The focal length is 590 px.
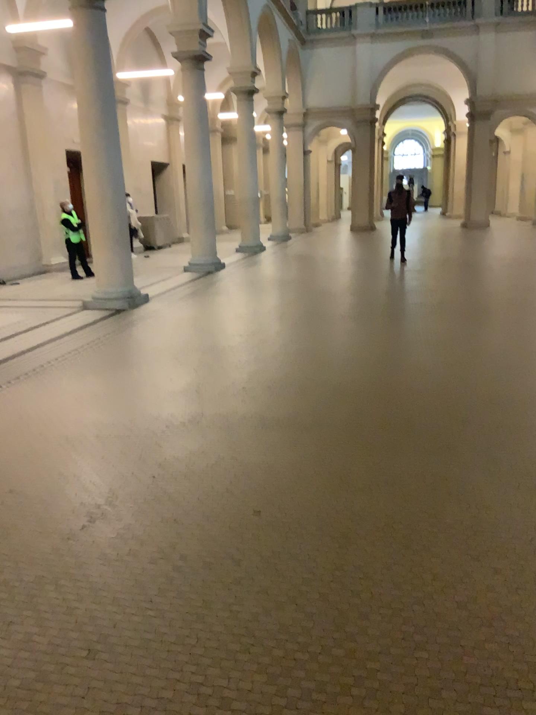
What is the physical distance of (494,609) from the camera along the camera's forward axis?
7.19 ft

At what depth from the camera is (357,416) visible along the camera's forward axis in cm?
411

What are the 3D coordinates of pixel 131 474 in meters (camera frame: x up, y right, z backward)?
(-0.71, -0.77, -3.38)

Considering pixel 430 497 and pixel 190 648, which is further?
pixel 430 497

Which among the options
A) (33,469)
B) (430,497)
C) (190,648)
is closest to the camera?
(190,648)

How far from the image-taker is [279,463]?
3.46 m

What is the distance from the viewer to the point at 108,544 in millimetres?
2686

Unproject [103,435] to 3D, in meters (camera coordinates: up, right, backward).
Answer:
(-0.57, -1.08, -3.93)

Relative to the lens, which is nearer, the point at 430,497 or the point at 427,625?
the point at 427,625

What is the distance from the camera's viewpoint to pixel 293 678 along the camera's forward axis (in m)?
1.92

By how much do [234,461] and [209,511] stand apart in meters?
0.59

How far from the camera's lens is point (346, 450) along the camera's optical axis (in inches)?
142

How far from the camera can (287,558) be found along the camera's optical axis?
8.32 ft

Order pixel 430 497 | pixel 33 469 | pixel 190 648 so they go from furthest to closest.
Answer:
pixel 33 469, pixel 430 497, pixel 190 648

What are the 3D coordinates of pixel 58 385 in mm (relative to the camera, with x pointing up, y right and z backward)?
(-298, -1735, -4953)

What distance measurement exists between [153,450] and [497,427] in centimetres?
220

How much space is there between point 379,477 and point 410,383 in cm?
163

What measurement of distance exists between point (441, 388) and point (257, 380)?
1478 millimetres

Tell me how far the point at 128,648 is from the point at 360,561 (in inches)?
38.7

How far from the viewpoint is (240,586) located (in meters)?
2.37

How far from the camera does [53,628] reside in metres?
2.17

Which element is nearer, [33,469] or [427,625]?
[427,625]

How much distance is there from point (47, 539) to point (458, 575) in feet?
5.95
